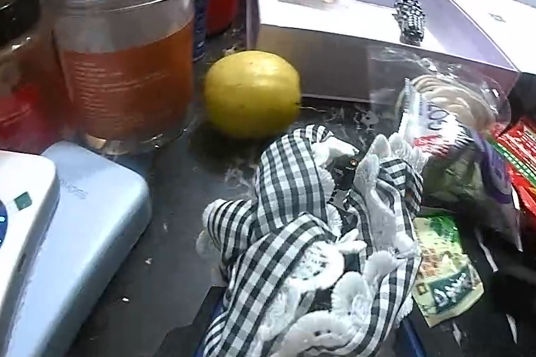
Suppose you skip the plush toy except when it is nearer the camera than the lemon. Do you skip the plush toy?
No
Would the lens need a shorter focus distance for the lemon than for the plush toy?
No
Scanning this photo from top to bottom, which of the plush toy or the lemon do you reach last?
The plush toy
